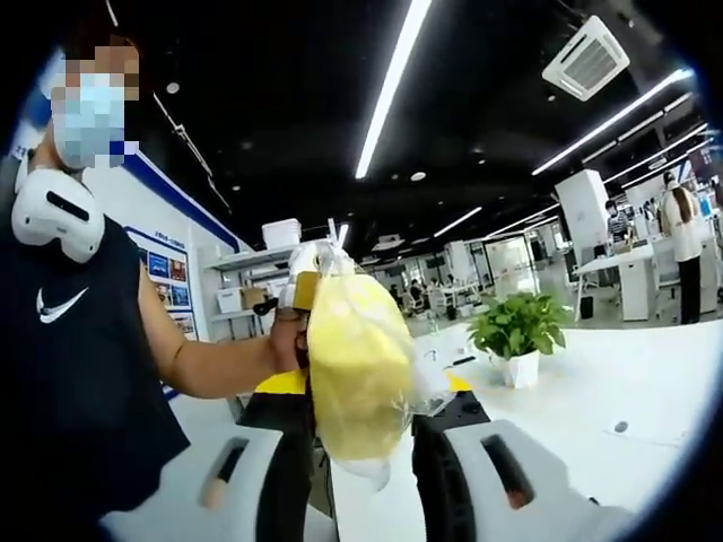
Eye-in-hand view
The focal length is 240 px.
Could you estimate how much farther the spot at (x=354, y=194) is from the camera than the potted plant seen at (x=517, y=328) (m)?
around 3.01 m
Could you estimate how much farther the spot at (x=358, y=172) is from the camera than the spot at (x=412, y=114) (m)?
around 0.79 m
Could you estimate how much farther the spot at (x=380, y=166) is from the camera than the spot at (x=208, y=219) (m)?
around 0.49 m
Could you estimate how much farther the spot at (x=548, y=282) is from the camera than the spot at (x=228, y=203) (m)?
around 1.36 m
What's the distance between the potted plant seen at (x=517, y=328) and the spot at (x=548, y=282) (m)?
around 5.34 m
